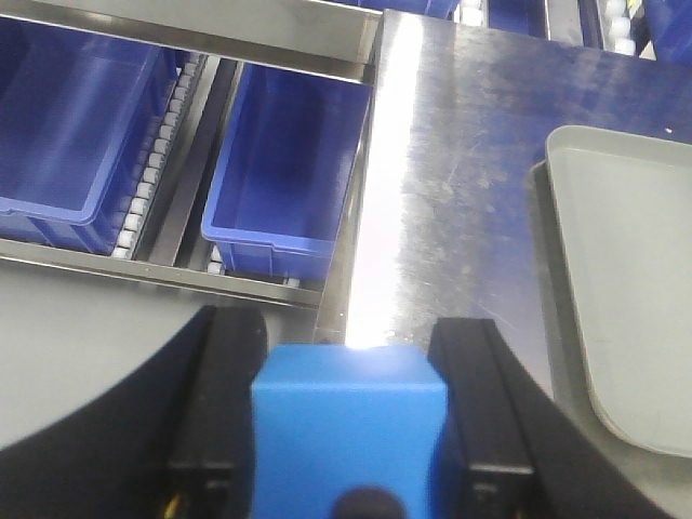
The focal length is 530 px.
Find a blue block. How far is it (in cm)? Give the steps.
Location: (347, 418)
Edges: (255, 431), (441, 431)
Size in the image = 441 - 255 = 186 px
Actual size ≈ 3.0 cm
Depth = focal length · actual size / size in the image = 530 · 3.0 / 186 = 8.5 cm
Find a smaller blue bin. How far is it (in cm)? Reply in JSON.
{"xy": [84, 96], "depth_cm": 105.9}
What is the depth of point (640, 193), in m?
0.40
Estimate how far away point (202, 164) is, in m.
1.05
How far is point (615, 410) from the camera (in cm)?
29.7
